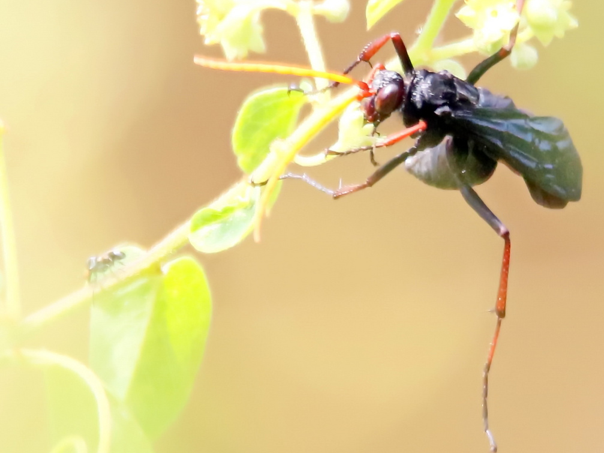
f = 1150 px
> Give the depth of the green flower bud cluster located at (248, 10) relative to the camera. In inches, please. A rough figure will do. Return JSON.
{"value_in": 4}
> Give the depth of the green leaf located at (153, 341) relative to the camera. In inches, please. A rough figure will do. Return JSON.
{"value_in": 4}
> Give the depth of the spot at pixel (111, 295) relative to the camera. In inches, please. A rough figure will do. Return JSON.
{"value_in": 4}
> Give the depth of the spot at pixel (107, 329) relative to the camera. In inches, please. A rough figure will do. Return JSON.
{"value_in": 4}
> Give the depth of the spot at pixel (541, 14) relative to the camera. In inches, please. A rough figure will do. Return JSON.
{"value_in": 3}
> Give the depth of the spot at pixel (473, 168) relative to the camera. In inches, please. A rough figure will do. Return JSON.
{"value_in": 4}
